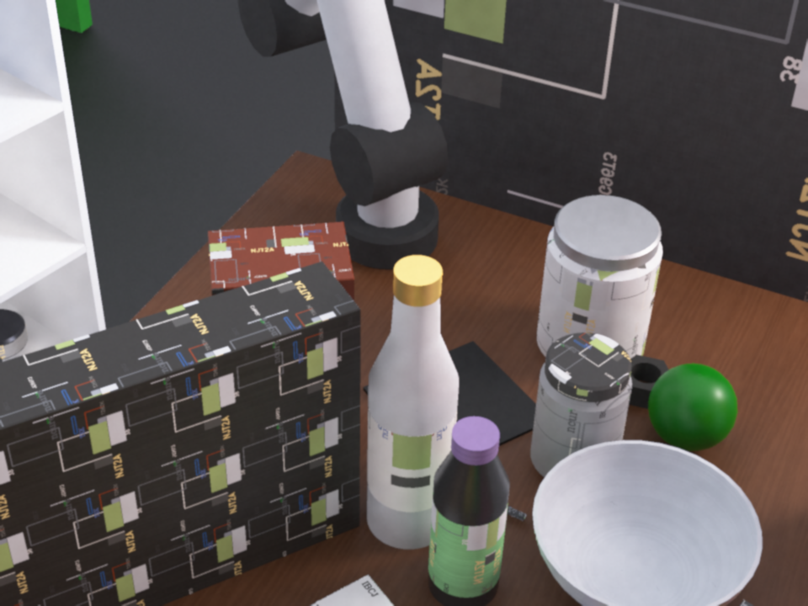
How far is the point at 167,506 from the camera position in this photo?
0.870 metres

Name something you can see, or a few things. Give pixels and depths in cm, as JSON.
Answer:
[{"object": "bowl", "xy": [645, 528], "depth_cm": 98.4}, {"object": "jar", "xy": [600, 273], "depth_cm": 103.9}]

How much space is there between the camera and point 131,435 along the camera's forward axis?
0.817m

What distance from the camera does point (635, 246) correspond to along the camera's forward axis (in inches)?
40.91

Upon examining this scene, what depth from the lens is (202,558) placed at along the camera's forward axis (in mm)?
918

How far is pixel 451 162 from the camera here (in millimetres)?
1407

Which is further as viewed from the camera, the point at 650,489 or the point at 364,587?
the point at 650,489

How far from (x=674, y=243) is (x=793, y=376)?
10.26 inches

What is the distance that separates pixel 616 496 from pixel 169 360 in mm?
360

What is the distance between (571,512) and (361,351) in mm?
245

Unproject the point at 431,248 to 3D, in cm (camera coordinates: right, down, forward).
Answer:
(2.4, -4.9, 122.0)

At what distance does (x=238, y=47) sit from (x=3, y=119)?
44.27 inches

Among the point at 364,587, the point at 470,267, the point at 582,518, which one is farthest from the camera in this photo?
the point at 470,267

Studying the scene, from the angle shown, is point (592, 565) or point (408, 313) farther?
point (592, 565)

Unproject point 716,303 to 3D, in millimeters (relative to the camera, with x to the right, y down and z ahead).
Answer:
(272, 0, 1187)

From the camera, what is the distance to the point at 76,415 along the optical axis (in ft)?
2.578

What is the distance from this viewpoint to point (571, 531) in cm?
96.9

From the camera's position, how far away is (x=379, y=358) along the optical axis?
89.0cm
